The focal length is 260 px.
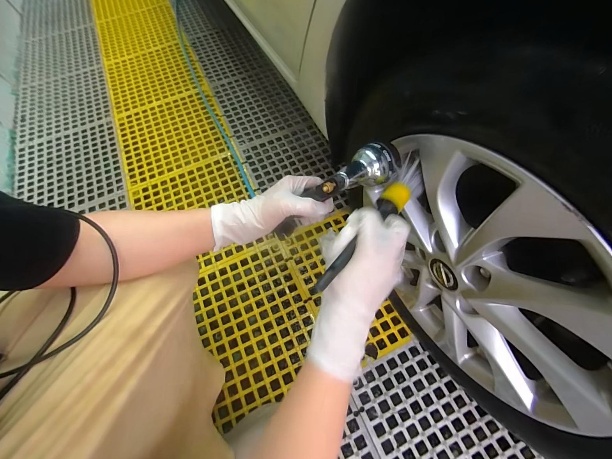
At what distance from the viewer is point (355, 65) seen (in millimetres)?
352

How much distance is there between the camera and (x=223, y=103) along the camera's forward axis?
3.335 ft

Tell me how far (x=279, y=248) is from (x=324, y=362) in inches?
19.05

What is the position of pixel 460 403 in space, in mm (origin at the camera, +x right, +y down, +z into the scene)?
(334, 375, 557)

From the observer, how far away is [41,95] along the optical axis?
1032 millimetres

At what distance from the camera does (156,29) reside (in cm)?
121.8

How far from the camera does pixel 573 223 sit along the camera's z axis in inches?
7.91

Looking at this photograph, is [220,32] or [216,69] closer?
[216,69]

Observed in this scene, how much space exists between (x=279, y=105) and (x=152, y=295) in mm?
887

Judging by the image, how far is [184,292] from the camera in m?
0.370

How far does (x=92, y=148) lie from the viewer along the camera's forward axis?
3.033 feet

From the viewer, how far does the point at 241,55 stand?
1140 mm

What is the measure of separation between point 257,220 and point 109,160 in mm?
862

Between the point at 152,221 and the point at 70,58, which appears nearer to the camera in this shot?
the point at 152,221

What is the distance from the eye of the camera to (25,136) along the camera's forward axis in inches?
36.29

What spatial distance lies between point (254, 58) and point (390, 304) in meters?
1.130

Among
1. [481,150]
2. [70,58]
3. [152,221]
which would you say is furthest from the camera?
[70,58]

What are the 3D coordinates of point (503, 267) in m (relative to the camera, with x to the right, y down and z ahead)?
(0.239, 0.046, 0.313)

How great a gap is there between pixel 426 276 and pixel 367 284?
8.53 inches

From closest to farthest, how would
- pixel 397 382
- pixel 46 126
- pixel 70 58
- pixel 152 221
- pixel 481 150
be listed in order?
pixel 481 150
pixel 152 221
pixel 397 382
pixel 46 126
pixel 70 58

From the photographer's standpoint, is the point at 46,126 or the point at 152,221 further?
the point at 46,126

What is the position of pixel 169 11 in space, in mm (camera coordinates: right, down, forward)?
(-676, -1079, 1276)

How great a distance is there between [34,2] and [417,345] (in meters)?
2.252
